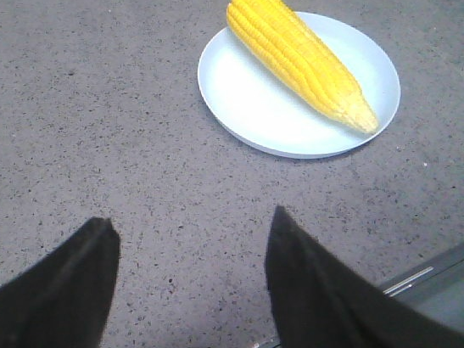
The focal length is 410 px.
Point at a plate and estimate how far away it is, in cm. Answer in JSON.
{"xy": [248, 99], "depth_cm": 38.8}
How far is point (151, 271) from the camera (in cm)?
30.0
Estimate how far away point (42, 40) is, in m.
0.443
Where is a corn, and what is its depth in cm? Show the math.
Location: (269, 27)
Endpoints: (284, 82), (323, 43)
Size in pixels = sqrt((323 - 284)^2 + (82 - 43)^2) = 55 px
Real size: about 4.7 cm
Depth = focal length * real size / size in pixels = 410 * 4.7 / 55 = 35.0 cm
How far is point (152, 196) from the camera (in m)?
0.334
